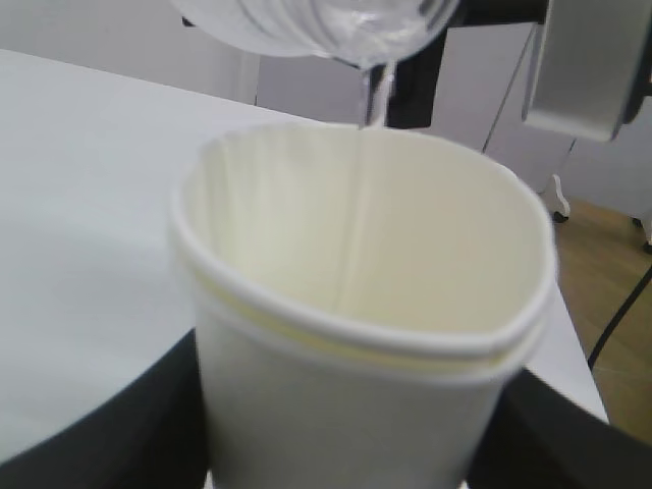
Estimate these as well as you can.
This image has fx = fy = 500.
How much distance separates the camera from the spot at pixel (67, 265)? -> Roughly 287 mm.
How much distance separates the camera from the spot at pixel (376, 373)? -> Roughly 67 mm.
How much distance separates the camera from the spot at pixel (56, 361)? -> Roughly 235 mm.
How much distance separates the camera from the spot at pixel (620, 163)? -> Roughly 1899 mm.
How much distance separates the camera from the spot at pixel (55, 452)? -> Roughly 66 mm.
